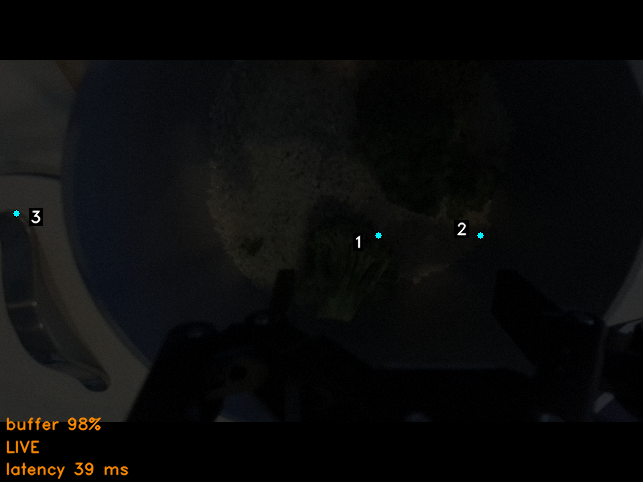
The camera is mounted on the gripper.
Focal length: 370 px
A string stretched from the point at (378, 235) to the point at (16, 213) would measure 22.8 cm.
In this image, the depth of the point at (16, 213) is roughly 23.0 cm.
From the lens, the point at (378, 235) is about 24.2 cm away.
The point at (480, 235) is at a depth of 22.8 cm.
